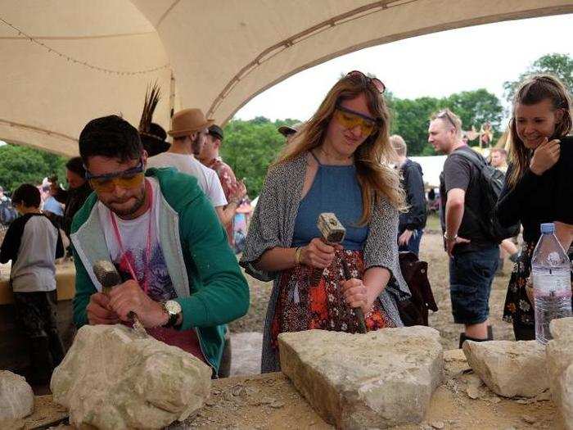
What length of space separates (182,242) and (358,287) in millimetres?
574

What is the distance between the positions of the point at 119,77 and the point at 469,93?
62.7m

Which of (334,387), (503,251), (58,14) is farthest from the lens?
(503,251)

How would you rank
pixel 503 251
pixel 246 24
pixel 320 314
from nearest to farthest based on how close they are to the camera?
pixel 320 314, pixel 246 24, pixel 503 251

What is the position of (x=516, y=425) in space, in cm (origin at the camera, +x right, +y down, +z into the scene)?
(56, 51, 134)

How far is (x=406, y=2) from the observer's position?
473 cm

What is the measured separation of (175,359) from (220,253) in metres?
0.46

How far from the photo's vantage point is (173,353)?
129 centimetres

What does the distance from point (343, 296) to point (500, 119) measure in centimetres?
5967

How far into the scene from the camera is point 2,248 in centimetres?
420

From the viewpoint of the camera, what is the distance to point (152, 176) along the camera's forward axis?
178 cm

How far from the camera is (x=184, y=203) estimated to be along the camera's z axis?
1.70m

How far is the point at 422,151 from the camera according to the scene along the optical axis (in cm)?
5569

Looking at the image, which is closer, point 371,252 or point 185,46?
point 371,252

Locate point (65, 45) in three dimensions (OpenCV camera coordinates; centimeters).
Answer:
(-288, -221, 713)

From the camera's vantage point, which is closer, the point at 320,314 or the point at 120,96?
the point at 320,314

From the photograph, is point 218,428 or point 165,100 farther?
point 165,100

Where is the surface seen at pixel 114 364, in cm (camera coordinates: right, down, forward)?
(-41, 36, 131)

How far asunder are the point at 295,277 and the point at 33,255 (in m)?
2.97

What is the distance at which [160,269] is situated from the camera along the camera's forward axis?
175 centimetres

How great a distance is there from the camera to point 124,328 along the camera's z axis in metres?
1.44

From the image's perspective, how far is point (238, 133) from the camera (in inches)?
1567

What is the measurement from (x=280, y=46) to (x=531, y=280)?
13.9 ft
